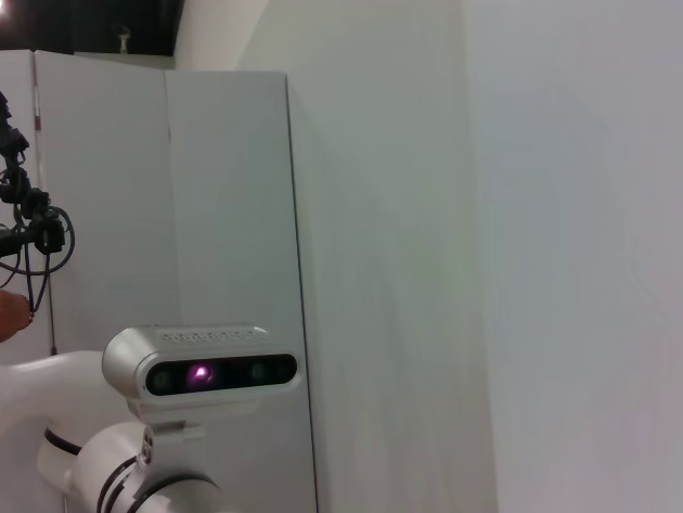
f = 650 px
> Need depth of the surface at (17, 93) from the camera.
approximately 1.56 metres
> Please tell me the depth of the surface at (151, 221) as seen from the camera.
approximately 1.61 metres
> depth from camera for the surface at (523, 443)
approximately 0.73 metres
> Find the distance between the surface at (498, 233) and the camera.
approximately 0.75 metres
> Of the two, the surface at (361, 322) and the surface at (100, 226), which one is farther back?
the surface at (100, 226)
